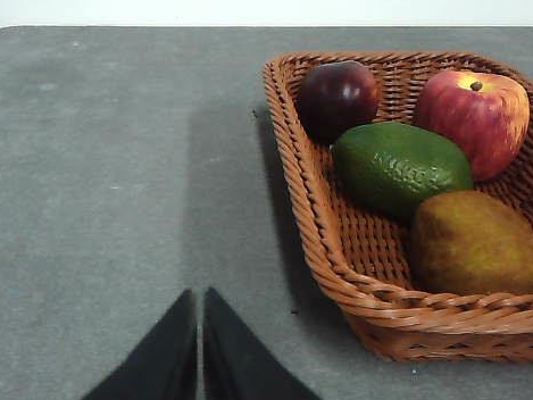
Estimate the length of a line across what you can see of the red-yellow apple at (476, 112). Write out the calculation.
True size: about 7.2 cm
Opposite edges: (435, 75), (519, 151)
Apparent size = sqrt((519 - 435)^2 + (151 - 75)^2) = 113 px
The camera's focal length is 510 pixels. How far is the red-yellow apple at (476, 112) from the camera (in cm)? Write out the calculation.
Depth = focal length * true size / apparent size = 510 * 7.2 / 113 = 32.5 cm
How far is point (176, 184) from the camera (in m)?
0.38
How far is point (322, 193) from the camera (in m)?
0.27
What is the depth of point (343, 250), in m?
0.30
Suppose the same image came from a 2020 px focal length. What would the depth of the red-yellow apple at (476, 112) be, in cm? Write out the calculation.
Depth = focal length * true size / apparent size = 2020 * 7.2 / 113 = 128.7 cm
